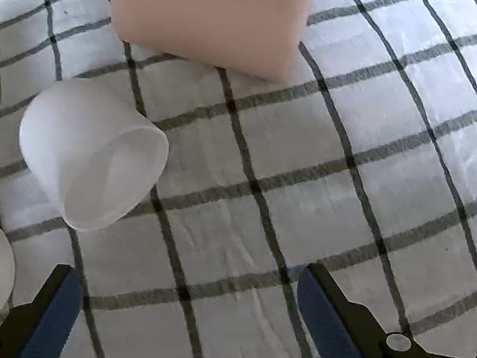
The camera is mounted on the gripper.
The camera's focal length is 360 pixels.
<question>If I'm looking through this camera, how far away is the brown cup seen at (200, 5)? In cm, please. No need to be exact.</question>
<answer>18 centimeters</answer>
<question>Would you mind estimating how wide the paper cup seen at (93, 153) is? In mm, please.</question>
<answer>59 millimeters</answer>
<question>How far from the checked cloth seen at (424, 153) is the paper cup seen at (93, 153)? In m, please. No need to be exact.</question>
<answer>0.19 meters</answer>
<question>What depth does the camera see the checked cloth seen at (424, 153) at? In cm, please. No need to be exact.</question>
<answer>18 centimeters</answer>
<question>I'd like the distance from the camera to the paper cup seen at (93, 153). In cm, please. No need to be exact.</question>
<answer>15 centimeters</answer>
